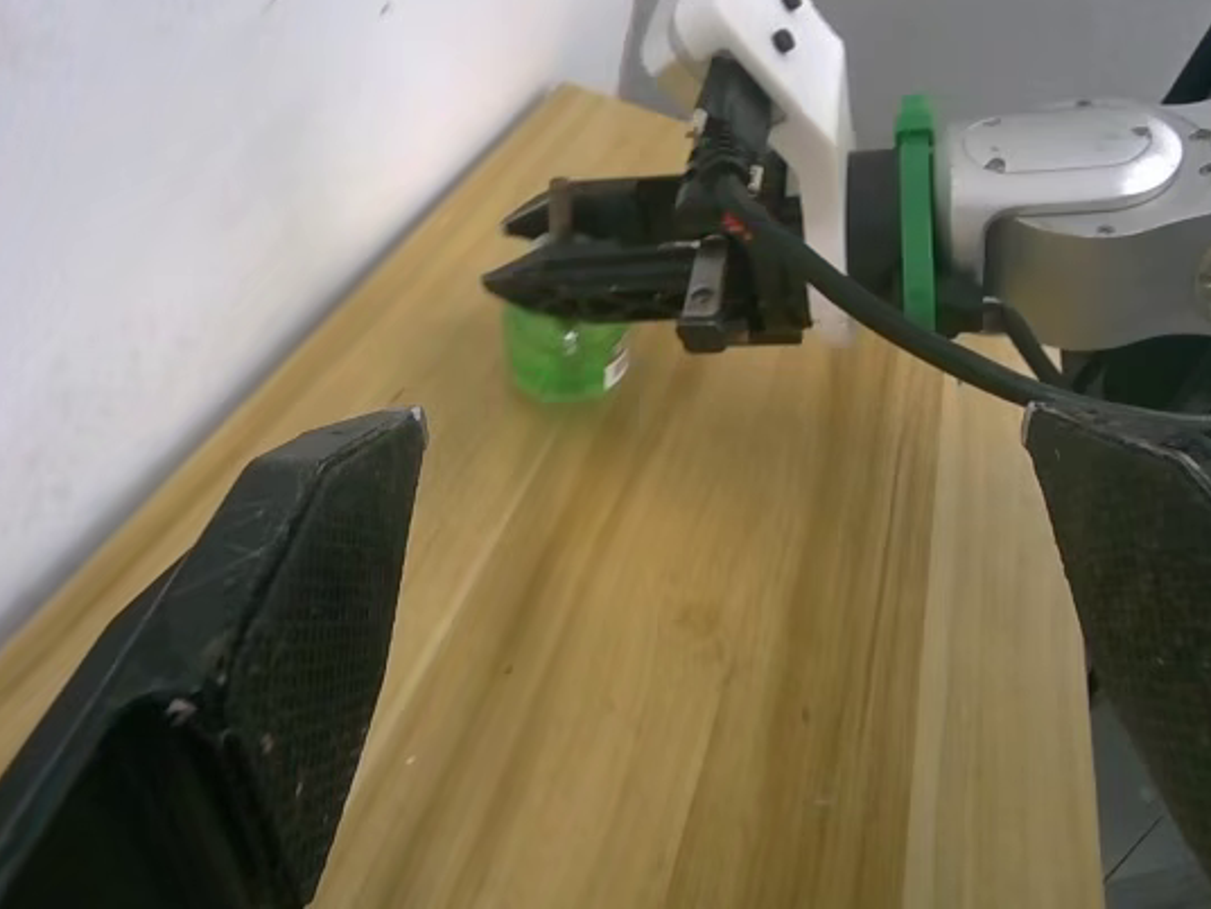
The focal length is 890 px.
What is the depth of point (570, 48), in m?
0.522
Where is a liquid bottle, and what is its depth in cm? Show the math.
Location: (565, 356)
Edge pixels: (505, 349), (625, 370)
Size in pixels = √((625 - 505)² + (370 - 349)²) = 122 px
Physical size ≈ 4.4 cm
Distance = focal length × physical size / size in pixels = 890 × 4.4 / 122 = 32.1 cm
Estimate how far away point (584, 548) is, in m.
0.273
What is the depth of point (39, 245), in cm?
20.3
